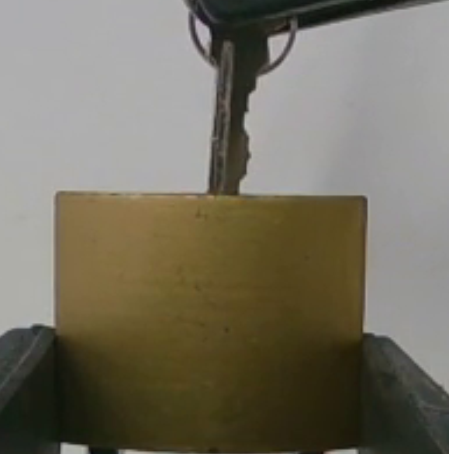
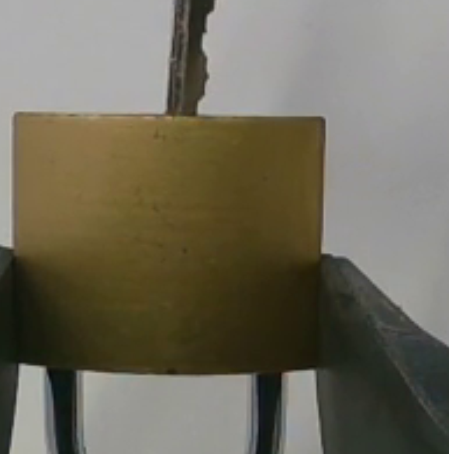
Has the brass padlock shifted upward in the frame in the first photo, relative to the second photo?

no

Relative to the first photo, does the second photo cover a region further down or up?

down

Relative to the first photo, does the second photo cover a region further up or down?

down

